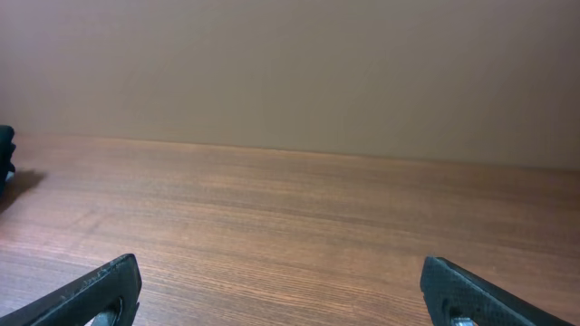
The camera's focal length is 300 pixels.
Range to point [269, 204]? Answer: Estimated at 46.2cm.
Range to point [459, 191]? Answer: Estimated at 48.1cm.
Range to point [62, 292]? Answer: Estimated at 6.7cm.
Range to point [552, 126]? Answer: Estimated at 50.6cm.
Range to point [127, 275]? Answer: Estimated at 8.7cm.
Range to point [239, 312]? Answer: Estimated at 28.9cm.
